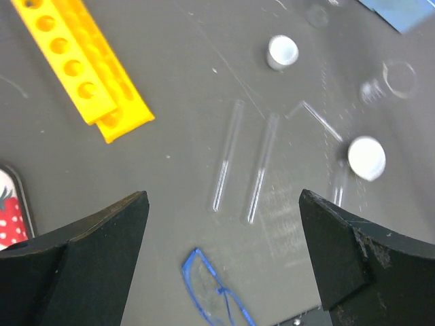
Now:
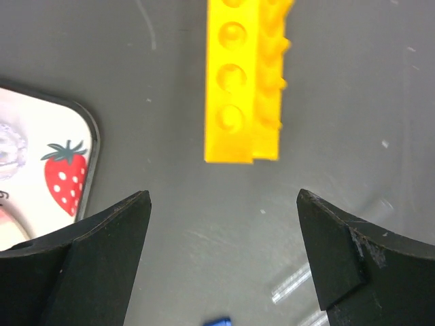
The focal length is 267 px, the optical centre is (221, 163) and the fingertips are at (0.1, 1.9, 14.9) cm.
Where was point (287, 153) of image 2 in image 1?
[159, 110]
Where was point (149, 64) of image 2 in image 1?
[29, 108]
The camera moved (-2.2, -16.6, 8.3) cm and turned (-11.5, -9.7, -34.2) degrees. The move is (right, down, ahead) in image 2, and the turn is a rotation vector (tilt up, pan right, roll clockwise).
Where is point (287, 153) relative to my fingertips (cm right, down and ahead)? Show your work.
In image 1: (159, 110)
Lens distortion: small
Corrected for the turn = (159, 110) rotated by (11.5, 9.7, 34.2) degrees = (259, 41)
Parallax in y = 41 − 153 = -112 px
Pixels from centre = 41 − 163 = -122 px
Depth = (focal length × move down − pixels from centre × move ahead) ÷ parallax = (267 × (-16.6) − (-122) × 8.3) ÷ (-112) = (-4432.2 − (-1012.6)) ÷ (-112) = -3419.6 ÷ (-112) = 30.5 cm
Right of the camera ≈ 7.7 cm
Down from the camera ≈ -1.2 cm
Offset = (right, down, depth) − fingertips = (7.7, -1.2, 30.5) − (0.1, 1.9, 14.9) = (7.6, -3.1, 15.6) cm
Between the fingers? no
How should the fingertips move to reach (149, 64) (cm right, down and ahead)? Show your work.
In image 1: (29, 108)
Lens distortion: small
Corrected for the turn = (29, 108) rotated by (11.5, 9.7, 34.2) degrees = (151, -30)
Parallax in y = -30 − 64 = -94 px
Pixels from centre = -30 − 163 = -193 px
Depth = (focal length × move down − pixels from centre × move ahead) ÷ parallax = (267 × (-16.6) − (-193) × 8.3) ÷ (-94) = (-4432.2 − (-1601.9)) ÷ (-94) = -2830.3 ÷ (-94) = 30.1 cm
Right of the camera = (x − centre x) × depth ÷ focal length = (149 − 221) × 30.1 ÷ 267 = -8.1 cm
Down from the camera = (y − centre y) × depth ÷ focal length = (64 − 163) × 30.1 ÷ 267 = -11.2 cm
Offset = (right, down, depth) − fingertips = (-8.1, -11.2, 30.1) − (0.1, 1.9, 14.9) = (-8.2, -13.1, 15.2) cm
Between the fingers? no
